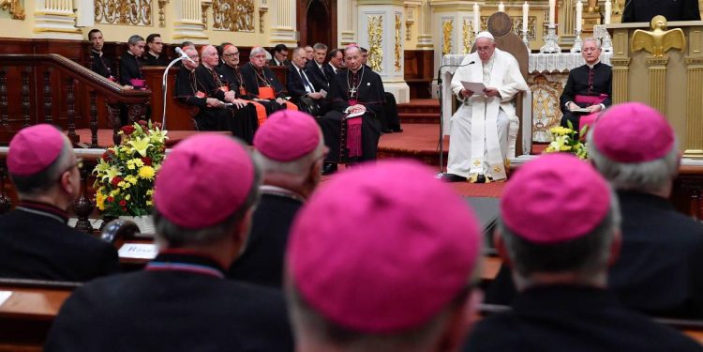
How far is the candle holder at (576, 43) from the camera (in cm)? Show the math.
Edge pixels: (580, 30), (573, 53)
True size ≈ 30.6 cm
Size in pixels = √((580 - 573)² + (53 - 30)²) = 24 px
Focal length ≈ 940 px
Distance from the camera = focal length × true size / size in pixels = 940 × 30.6 / 24 = 1198.5 cm
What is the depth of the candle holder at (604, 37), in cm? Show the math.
Edge pixels: (597, 24), (610, 53)
True size ≈ 42.1 cm
Size in pixels = √((610 - 597)² + (53 - 24)²) = 32 px
Distance from the camera = focal length × true size / size in pixels = 940 × 42.1 / 32 = 1236.7 cm
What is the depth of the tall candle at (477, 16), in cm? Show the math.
Edge pixels: (476, 2), (477, 33)
True size ≈ 37.4 cm
Size in pixels = √((477 - 476)² + (33 - 2)²) = 31 px
Distance from the camera = focal length × true size / size in pixels = 940 × 37.4 / 31 = 1134.1 cm
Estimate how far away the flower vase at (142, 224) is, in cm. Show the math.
Edge pixels: (119, 218), (152, 217)
True size ≈ 20.4 cm
Size in pixels = √((152 - 119)² + (218 - 217)²) = 33 px
Distance from the camera = focal length × true size / size in pixels = 940 × 20.4 / 33 = 581.1 cm
